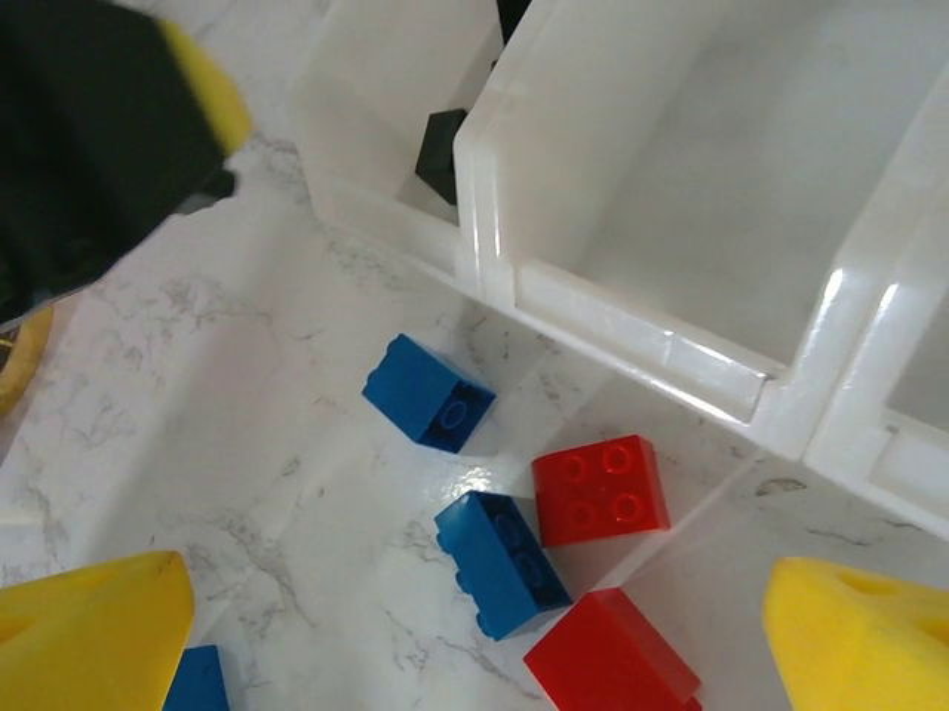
(1) If your eyes travel down the frame, which of the small blue brick at (x=199, y=680) or the bigger blue brick at (x=506, y=571) is the final one they meet?
Solution: the small blue brick
(2) Which direction, right or left, would you tug the small blue brick at (x=199, y=680) to get it nearer the middle of the image?
Solution: right
(3) If my eyes are on the bigger blue brick at (x=506, y=571) and I'm where the camera is, should I glance right or left to spot the small blue brick at (x=199, y=680)?
Solution: left
